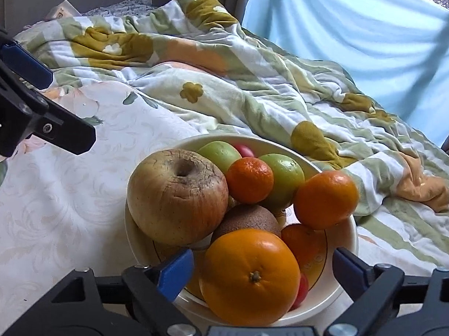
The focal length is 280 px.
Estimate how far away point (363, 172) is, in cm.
58.4
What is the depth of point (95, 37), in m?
0.736
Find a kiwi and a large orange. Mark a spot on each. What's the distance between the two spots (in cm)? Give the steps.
Kiwi: pixel (241, 217), depth ≈ 19.6 cm
Large orange: pixel (250, 276), depth ≈ 13.5 cm
Gap in the image plane ≈ 2.5 cm
Depth gap = 19.6 − 13.5 = 6.1 cm
Distance = √(gap in the image plane² + depth gap²) = √(2.5² + 6.1²) = 6.6 cm
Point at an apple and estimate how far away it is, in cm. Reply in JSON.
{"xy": [176, 192], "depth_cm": 15.9}
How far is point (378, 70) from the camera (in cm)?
119.8
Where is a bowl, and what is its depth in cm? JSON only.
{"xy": [325, 290], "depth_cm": 19.3}
